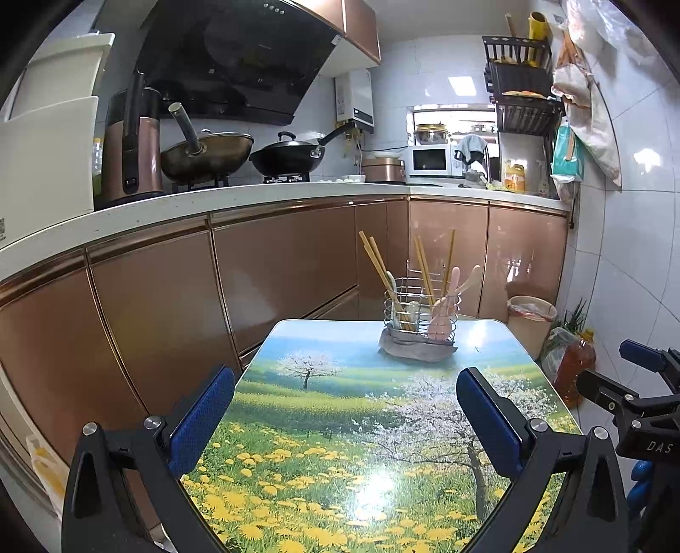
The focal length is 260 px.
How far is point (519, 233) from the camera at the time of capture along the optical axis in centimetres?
110.8

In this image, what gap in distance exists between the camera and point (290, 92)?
100.3cm

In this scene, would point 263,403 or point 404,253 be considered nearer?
point 263,403

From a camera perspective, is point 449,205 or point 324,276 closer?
point 324,276

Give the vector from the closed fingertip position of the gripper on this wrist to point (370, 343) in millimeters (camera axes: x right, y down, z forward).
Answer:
(56, 82, 429)

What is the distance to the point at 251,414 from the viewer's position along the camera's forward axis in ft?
1.18

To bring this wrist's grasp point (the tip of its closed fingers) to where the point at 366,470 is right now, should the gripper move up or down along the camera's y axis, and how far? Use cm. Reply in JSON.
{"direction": "down", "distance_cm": 19.1}

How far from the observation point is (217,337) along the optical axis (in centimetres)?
50.5

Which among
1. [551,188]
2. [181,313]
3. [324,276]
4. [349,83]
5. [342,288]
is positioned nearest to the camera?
[181,313]

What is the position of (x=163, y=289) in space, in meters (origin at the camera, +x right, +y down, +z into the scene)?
(-0.323, -0.001, 0.385)

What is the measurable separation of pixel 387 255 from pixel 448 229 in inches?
16.06

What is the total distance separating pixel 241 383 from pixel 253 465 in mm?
183

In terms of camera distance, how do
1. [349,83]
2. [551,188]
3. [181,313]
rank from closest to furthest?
[181,313] < [551,188] < [349,83]

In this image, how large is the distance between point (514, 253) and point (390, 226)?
2.229 ft

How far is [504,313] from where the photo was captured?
4.201 feet

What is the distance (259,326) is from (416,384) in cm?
38.7

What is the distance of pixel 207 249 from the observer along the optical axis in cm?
45.5

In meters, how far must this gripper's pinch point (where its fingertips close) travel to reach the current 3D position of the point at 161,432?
0.09

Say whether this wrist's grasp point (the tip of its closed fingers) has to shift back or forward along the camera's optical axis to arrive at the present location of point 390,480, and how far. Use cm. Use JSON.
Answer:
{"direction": "forward", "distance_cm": 12.3}

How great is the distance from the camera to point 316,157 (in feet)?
3.08

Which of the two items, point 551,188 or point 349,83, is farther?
point 349,83

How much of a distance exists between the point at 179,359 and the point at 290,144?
80.3 cm

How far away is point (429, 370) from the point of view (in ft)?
1.50

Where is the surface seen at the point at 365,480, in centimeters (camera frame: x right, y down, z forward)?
(2.5, 23.1, 25.6)

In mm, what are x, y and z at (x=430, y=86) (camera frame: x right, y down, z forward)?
(650, -1551, 1471)

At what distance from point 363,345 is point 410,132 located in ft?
6.02

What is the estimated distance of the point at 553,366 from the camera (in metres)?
0.90
